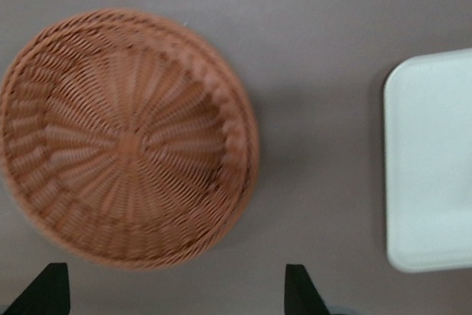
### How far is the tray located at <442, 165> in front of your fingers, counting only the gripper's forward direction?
Approximately 26.8cm.

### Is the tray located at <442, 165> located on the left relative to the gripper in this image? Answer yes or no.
No.

